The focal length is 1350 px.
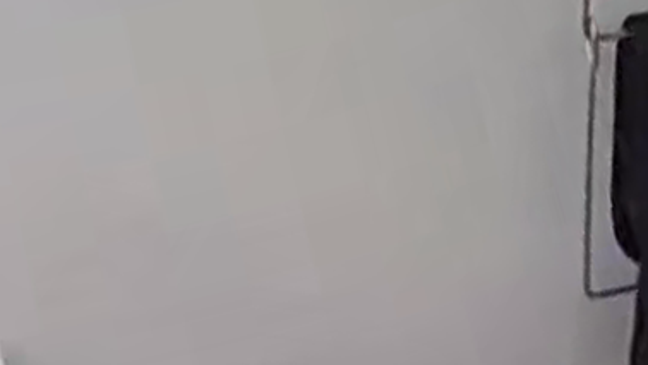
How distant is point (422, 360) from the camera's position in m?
0.69

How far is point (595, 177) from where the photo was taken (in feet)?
2.32

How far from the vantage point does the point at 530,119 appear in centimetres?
67.2

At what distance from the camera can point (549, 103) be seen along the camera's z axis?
26.43 inches

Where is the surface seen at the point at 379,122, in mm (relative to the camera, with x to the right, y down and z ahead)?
(27, -29, 642)

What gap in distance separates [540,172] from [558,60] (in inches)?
2.38

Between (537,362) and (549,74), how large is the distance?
6.53 inches

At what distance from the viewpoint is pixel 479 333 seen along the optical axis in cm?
70.4

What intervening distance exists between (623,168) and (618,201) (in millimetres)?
18

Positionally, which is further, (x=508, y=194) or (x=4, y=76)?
(x=508, y=194)

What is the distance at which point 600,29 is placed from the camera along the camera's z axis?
66.4 cm

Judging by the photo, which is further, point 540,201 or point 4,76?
point 540,201

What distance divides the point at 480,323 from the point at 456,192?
0.08 metres

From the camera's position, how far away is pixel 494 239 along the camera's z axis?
2.262ft

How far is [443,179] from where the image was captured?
663mm

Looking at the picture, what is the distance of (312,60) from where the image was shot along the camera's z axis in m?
0.62

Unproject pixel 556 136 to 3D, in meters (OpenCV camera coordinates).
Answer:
(0.119, -0.024, 0.681)

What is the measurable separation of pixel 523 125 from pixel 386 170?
0.08 meters

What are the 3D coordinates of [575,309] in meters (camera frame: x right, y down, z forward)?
(0.138, 0.070, 0.732)

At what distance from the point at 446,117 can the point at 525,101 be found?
4.4 cm
